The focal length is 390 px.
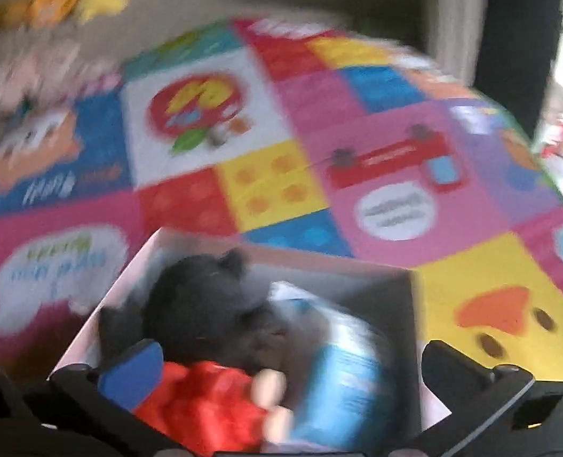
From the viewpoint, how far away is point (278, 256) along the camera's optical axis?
0.898 feet

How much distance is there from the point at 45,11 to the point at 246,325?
1.649 meters

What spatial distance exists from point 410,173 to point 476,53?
69.1cm

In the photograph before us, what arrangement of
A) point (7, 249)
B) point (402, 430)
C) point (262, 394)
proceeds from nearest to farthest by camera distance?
point (262, 394) → point (402, 430) → point (7, 249)

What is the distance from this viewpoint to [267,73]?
0.511m

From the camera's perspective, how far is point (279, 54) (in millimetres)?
534

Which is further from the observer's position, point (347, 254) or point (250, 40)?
point (250, 40)

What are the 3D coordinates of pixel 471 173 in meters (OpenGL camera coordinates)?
(0.225, 0.068, -0.433)

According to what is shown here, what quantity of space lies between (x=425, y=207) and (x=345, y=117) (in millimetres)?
147

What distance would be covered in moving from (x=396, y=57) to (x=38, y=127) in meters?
0.535

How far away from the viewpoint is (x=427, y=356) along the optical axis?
0.386ft

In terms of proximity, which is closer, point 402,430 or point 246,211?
point 402,430

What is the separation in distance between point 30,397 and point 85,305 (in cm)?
26.4

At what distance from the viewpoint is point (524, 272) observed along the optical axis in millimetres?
365

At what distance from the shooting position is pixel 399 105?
18.55 inches

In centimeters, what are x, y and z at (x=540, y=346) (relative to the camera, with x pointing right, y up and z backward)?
(23.2, -10.3, -29.0)

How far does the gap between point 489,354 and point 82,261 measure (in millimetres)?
379

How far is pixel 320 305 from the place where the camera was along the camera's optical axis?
24.1 cm

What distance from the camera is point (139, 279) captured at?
262mm

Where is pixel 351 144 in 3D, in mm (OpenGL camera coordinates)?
(81, 98, -451)

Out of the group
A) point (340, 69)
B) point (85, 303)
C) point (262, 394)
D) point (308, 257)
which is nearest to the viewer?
point (262, 394)

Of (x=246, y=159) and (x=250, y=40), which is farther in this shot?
(x=250, y=40)

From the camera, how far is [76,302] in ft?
1.015
